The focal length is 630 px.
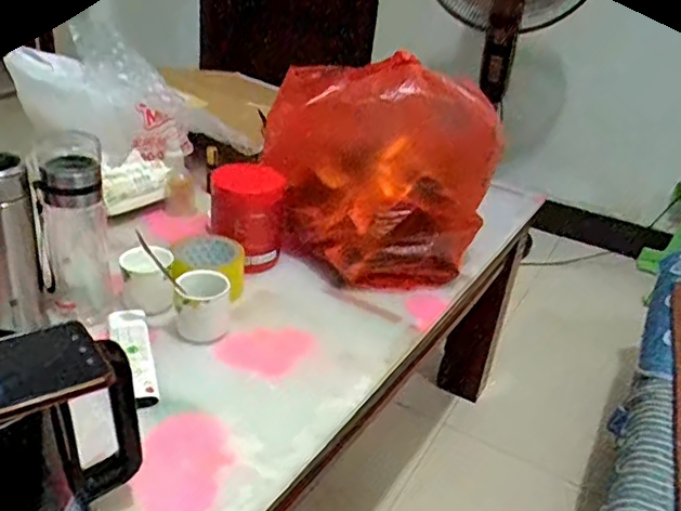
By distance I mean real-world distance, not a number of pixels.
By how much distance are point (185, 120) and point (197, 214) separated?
0.886ft

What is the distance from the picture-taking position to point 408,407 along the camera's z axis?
1.391 metres

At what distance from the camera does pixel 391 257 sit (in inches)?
35.75

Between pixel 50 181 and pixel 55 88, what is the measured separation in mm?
470

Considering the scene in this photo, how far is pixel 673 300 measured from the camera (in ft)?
3.655

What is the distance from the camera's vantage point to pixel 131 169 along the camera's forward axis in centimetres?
102.2

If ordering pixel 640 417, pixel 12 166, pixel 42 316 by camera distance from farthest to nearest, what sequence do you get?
1. pixel 640 417
2. pixel 42 316
3. pixel 12 166

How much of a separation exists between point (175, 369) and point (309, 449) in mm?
185

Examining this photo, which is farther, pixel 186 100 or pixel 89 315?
pixel 186 100

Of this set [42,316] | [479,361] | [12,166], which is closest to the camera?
[12,166]

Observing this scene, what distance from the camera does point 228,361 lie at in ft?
2.430

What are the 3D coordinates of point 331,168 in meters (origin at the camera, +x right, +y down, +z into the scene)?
(-0.013, -0.134, 0.964)

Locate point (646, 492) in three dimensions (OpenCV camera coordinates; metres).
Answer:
(0.349, 0.269, 0.713)

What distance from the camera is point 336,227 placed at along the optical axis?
2.969 ft

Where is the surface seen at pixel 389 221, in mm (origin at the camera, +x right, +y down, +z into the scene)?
(68, -48, 880)

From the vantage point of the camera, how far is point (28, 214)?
0.686 meters

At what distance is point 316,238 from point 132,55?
524 mm

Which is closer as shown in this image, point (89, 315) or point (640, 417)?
point (89, 315)

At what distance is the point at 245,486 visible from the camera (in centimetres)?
58.2

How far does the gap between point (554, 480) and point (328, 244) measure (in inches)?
30.22

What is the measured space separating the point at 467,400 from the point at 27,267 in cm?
101.7

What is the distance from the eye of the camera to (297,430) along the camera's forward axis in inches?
26.15

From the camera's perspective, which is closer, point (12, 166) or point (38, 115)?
point (12, 166)
